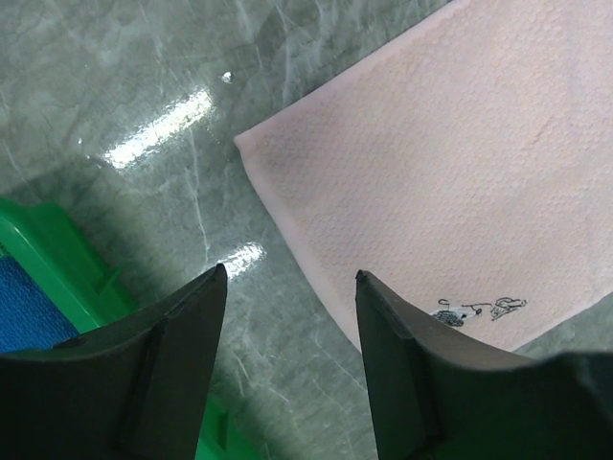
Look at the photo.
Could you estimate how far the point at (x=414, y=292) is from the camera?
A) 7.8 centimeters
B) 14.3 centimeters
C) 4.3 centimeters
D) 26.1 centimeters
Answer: D) 26.1 centimeters
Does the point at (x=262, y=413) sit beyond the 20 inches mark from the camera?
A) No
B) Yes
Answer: A) No
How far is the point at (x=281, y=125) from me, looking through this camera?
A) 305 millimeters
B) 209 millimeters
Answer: B) 209 millimeters
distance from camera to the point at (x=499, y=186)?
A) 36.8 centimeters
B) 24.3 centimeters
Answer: B) 24.3 centimeters
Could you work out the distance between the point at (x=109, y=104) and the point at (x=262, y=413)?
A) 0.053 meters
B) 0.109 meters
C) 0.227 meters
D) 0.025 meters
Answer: C) 0.227 meters
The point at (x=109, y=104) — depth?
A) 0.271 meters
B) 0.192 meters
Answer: B) 0.192 meters
